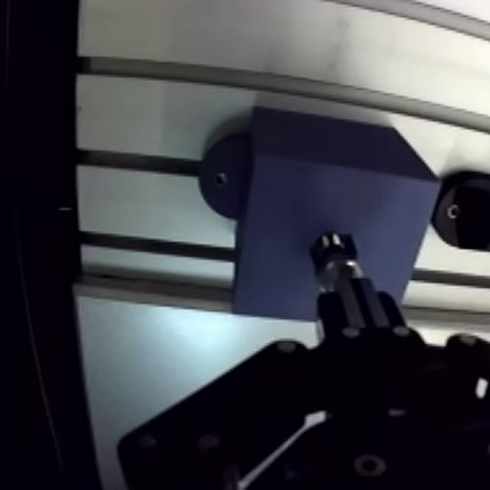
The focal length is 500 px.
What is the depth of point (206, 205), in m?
0.268
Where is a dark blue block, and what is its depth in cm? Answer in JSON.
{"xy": [342, 181], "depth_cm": 18.7}
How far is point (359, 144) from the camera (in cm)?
21.3
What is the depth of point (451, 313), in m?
0.311
